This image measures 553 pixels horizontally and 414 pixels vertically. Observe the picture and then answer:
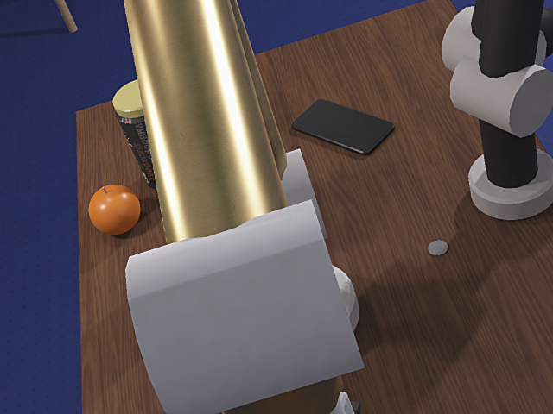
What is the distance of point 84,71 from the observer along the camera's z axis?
2935 mm

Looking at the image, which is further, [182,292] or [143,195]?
[143,195]

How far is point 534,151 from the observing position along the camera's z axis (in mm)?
1110

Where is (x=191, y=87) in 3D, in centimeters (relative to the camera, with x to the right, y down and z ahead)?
(-5.2, -7.3, 58.1)

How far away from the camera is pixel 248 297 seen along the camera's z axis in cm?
47.7

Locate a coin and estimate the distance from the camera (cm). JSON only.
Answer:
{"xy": [437, 247], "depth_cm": 113.5}

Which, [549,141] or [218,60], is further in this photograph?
[549,141]

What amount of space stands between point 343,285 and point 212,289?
61.6 cm

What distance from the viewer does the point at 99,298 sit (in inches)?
48.08

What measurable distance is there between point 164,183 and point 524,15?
1.869 feet

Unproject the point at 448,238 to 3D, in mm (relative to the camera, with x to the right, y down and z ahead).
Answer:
(207, 38, 1144)

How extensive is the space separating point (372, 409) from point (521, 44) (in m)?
0.415

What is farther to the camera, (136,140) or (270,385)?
(136,140)

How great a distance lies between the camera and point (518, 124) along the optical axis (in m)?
1.036

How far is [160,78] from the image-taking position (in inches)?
23.49

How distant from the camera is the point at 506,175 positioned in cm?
111.6

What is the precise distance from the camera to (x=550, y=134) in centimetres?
221.4

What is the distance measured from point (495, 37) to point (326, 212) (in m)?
0.334
